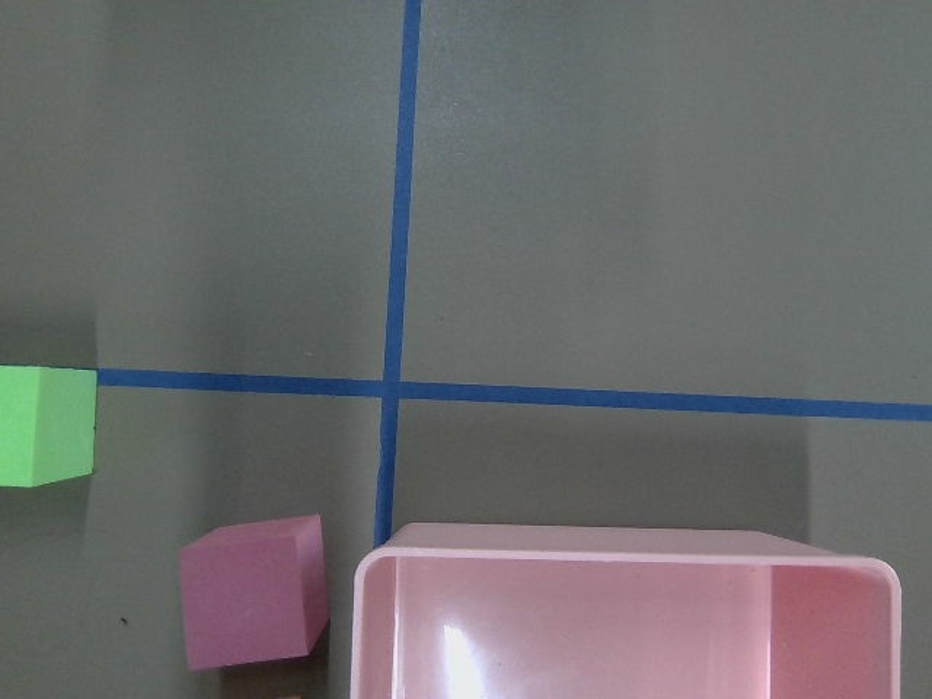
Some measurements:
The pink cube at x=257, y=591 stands 0.06 m high.
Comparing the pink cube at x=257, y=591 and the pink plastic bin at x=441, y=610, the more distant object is the pink plastic bin.
